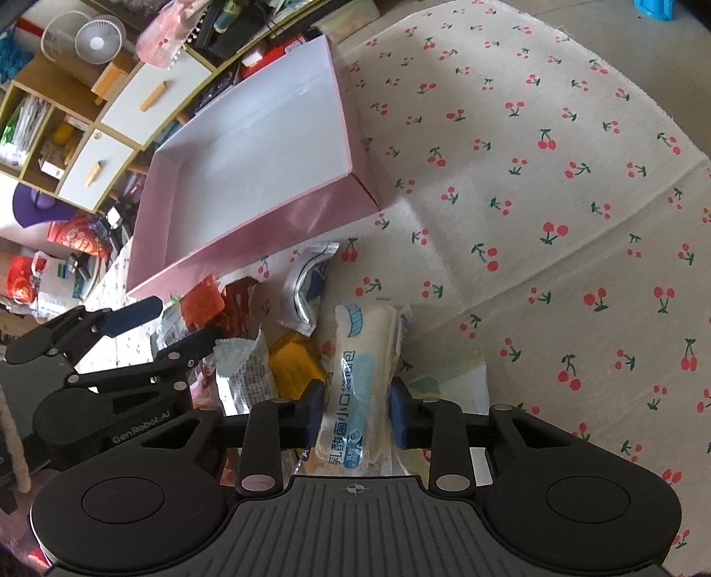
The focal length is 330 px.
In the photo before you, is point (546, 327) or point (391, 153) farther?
point (391, 153)

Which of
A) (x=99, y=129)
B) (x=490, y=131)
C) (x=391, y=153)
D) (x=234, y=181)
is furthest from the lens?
(x=99, y=129)

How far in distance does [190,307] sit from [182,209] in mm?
177

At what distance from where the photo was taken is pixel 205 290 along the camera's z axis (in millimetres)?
212

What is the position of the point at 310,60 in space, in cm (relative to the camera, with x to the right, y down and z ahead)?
(-4.4, -23.5, 25.2)

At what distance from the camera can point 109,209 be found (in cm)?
103.5

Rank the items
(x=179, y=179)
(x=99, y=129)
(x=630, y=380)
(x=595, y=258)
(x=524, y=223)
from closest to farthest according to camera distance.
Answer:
(x=630, y=380), (x=595, y=258), (x=524, y=223), (x=179, y=179), (x=99, y=129)

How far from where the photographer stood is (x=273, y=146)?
0.924 ft

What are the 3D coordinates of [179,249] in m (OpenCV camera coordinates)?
(-0.187, -0.059, 0.310)

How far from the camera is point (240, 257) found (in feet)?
0.795

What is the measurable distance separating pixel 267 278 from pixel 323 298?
2.21 inches

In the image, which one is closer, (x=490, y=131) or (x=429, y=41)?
(x=490, y=131)

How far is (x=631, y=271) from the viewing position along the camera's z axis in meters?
0.131

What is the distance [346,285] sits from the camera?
21.1cm

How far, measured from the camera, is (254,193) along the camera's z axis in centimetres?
27.4

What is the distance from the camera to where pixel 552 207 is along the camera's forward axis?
0.159m

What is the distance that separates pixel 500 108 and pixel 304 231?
165 millimetres

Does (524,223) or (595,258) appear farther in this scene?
(524,223)

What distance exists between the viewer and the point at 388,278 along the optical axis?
19.9 cm

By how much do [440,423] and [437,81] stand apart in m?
0.255

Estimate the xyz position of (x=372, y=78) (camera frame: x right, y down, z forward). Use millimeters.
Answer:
(14, -207, 250)

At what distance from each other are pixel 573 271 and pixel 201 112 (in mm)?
377

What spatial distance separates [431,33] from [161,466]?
0.355 meters
